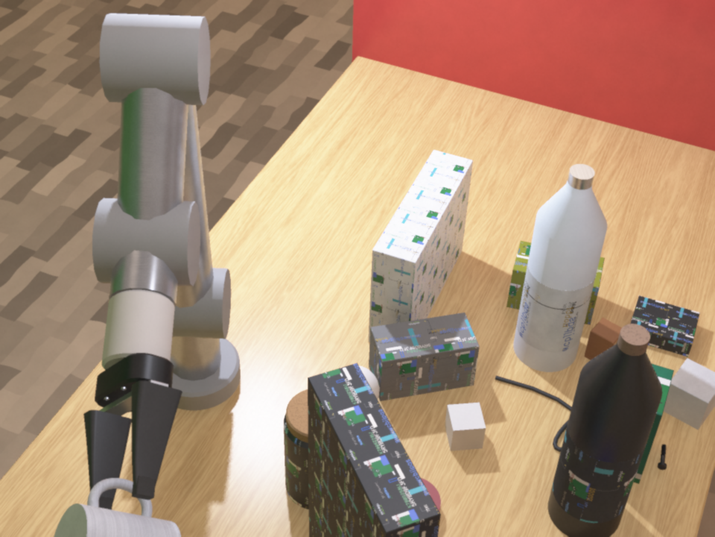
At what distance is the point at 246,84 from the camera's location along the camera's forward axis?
3366 millimetres

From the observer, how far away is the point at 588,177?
1294mm

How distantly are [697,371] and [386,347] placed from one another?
0.407m

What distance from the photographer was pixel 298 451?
1235 mm

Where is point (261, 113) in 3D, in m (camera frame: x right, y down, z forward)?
(-0.289, -0.462, 3.256)

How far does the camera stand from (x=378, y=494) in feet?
3.181

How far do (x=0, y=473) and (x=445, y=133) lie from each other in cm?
119.5

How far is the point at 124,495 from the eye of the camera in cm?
132.0

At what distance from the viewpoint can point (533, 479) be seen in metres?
1.352

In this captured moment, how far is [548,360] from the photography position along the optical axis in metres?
1.466

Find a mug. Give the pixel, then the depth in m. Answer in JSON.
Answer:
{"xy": [112, 520], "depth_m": 0.958}

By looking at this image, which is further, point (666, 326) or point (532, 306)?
point (666, 326)

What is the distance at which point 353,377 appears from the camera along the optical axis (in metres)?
1.069

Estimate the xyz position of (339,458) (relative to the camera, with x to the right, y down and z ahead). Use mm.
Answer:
(-17, 179, 1027)

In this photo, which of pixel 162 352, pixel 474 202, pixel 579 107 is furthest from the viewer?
pixel 579 107

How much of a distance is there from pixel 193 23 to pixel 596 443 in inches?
23.87

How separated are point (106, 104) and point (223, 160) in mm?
455

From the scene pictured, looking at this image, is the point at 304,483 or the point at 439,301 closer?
the point at 304,483
